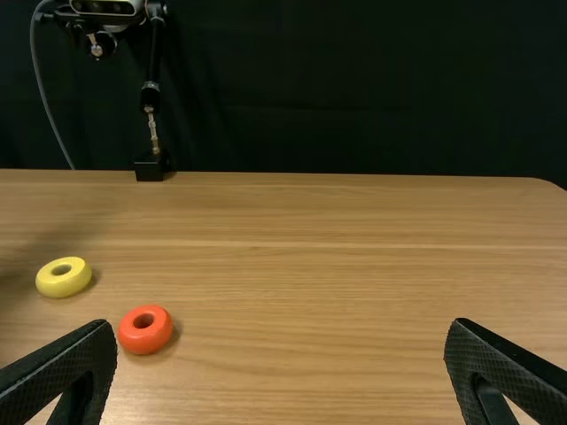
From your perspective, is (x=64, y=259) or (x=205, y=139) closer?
(x=64, y=259)

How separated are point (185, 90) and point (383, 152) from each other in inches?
16.49

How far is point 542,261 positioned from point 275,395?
353mm

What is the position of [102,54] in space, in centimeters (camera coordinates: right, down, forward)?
(-25.6, -23.3, 49.6)

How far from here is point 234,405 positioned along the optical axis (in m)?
0.243

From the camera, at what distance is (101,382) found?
8.9 centimetres

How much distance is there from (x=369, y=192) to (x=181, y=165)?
16.38 inches

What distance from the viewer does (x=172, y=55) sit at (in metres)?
0.645

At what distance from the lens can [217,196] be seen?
541 mm

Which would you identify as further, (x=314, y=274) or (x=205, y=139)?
(x=205, y=139)

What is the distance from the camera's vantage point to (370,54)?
0.626 metres

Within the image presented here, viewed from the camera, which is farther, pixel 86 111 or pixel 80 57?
pixel 86 111

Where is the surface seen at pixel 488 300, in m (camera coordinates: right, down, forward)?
(0.210, 0.087, 0.340)

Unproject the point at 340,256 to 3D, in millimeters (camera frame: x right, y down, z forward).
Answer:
(74, 50, 404)

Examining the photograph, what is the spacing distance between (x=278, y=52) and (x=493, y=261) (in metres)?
0.494

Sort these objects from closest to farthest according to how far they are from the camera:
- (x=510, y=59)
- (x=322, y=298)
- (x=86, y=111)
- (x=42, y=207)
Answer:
(x=322, y=298) → (x=42, y=207) → (x=510, y=59) → (x=86, y=111)

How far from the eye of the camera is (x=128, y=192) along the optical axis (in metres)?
0.549

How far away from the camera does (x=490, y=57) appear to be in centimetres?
61.9

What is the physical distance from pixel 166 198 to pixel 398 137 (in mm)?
468

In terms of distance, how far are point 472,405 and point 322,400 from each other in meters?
0.189

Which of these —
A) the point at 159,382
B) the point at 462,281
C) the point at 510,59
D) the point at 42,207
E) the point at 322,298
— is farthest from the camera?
the point at 510,59

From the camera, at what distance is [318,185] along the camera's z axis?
580 mm

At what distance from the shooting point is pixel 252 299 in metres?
0.338
